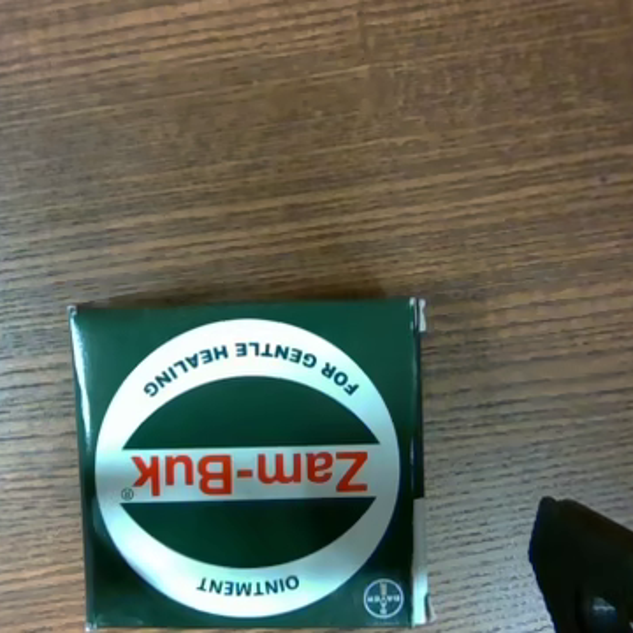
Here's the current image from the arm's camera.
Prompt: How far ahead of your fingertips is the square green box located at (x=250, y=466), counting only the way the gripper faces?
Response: About 1.3 cm.

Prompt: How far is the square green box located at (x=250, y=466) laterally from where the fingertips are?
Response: 0.4 cm to the left.

